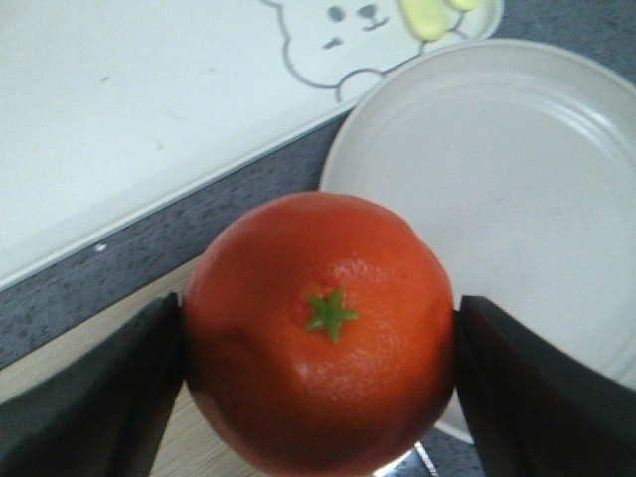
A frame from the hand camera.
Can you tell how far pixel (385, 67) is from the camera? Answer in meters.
0.275 m
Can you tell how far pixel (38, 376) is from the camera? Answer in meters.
0.197 m
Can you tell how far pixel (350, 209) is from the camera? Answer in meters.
0.111 m
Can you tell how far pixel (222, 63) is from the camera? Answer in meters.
0.266 m
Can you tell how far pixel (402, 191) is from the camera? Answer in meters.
0.256 m
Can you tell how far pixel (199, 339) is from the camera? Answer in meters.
0.104 m
